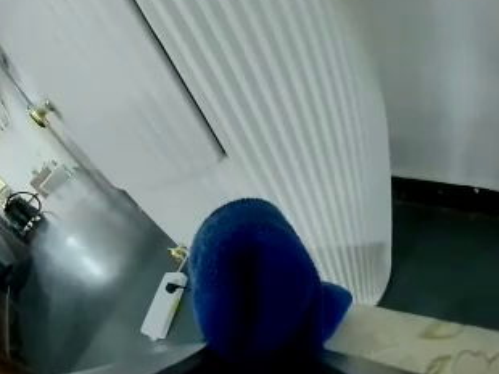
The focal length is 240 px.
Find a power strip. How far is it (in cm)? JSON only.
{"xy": [160, 305], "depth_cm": 76.7}
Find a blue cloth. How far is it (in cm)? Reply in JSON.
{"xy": [253, 274], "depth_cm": 9.4}
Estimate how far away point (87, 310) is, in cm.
94.8
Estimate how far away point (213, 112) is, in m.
0.159
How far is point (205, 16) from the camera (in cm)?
11.9
